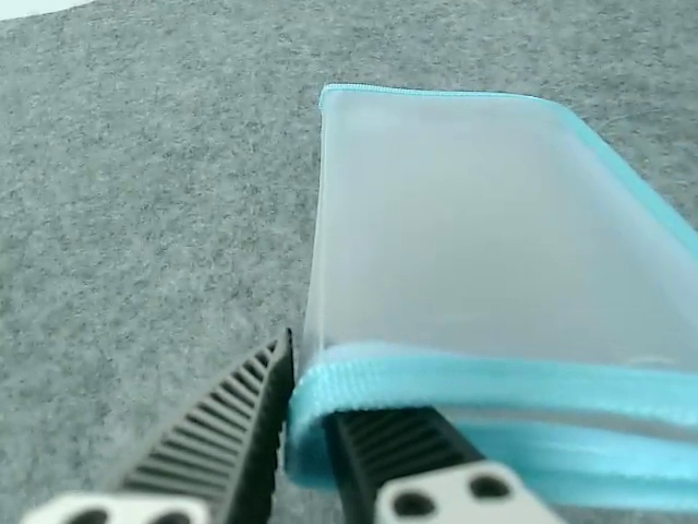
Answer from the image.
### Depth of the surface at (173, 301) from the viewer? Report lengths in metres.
approximately 0.212 metres

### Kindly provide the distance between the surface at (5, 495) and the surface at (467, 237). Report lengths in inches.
approximately 7.7 inches

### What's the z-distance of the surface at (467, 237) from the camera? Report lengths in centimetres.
approximately 18.8 centimetres

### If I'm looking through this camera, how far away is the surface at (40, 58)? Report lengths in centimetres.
approximately 30.0 centimetres

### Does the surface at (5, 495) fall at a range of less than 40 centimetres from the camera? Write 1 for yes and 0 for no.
1

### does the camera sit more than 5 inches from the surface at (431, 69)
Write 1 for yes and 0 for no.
1

